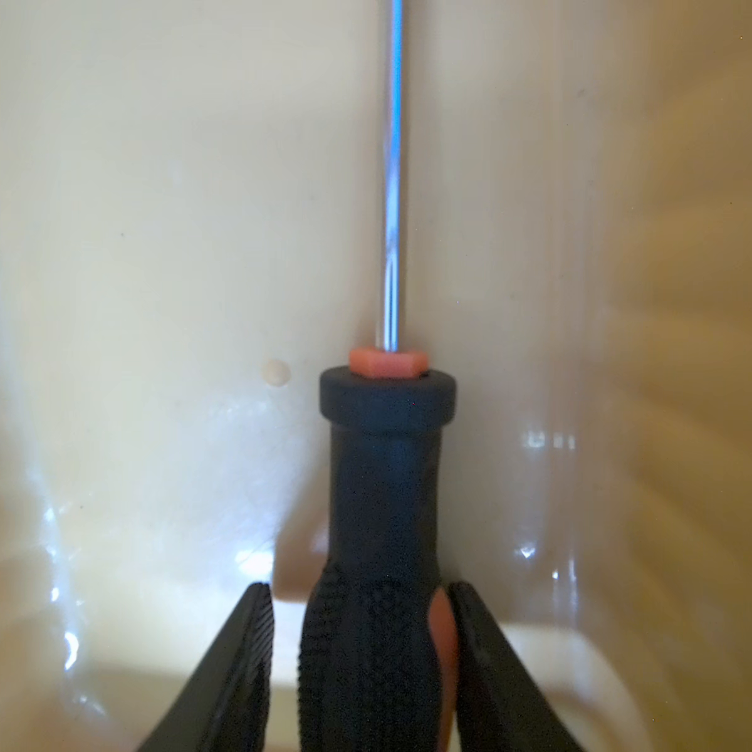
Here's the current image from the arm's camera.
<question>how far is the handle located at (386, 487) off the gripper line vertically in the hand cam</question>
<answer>Nudge it 3.7 centimetres up.</answer>
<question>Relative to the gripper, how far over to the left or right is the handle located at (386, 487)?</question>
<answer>Maybe 0.4 centimetres to the right.</answer>
